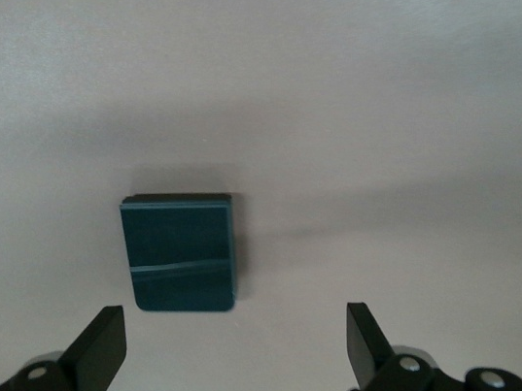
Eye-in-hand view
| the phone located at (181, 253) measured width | 6.9 cm. |
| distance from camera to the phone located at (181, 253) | 24.1 cm. |
